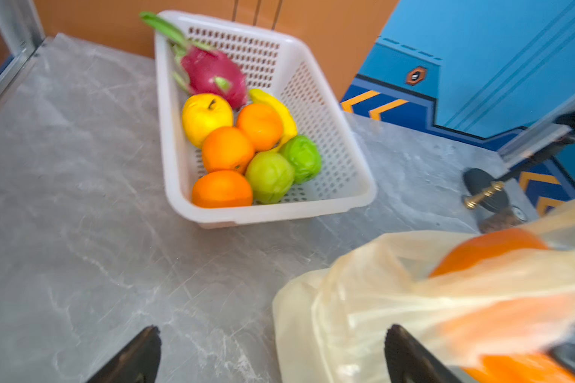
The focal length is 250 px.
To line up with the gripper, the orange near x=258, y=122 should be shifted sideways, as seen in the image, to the right.
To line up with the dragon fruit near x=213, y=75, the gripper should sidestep left.
